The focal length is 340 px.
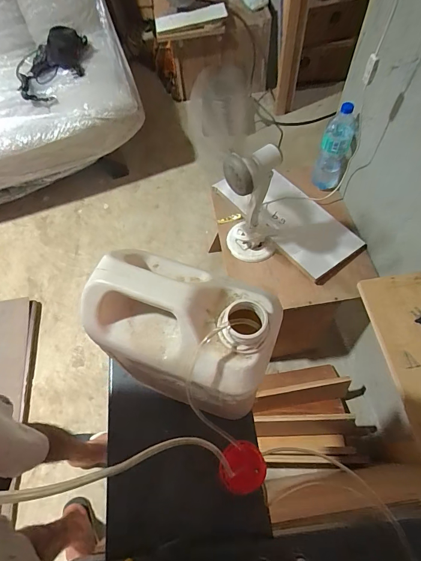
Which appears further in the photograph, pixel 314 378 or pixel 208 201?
pixel 208 201

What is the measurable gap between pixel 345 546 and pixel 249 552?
110 millimetres

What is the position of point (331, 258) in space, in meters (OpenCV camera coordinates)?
(0.342, -0.062, 0.967)

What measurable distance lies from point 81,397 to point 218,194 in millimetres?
849

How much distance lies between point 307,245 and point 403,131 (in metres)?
0.353

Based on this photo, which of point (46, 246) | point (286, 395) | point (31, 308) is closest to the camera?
point (286, 395)

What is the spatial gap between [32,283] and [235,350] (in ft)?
4.619

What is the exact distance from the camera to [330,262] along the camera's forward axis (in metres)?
0.961

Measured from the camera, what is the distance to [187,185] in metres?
1.609

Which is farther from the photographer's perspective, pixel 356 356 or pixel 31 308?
pixel 31 308

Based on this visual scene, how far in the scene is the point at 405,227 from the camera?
85.3cm

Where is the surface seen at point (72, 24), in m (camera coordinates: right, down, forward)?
(-0.576, -1.073, 1.456)

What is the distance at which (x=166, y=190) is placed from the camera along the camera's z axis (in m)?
1.641

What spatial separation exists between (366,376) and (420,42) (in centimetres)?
91.8

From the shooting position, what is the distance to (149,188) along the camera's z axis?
166.6 cm

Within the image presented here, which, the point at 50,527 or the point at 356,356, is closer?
the point at 50,527

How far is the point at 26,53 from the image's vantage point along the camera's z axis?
1.577 metres

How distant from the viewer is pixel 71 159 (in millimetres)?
1528

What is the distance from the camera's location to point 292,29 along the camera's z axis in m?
1.486

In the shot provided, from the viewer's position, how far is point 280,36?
4.843 ft

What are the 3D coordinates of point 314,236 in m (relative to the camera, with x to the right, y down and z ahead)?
(0.305, -0.129, 1.001)

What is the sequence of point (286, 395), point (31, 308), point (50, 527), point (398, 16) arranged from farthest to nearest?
point (31, 308) > point (286, 395) > point (50, 527) > point (398, 16)

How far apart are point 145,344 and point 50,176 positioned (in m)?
1.526
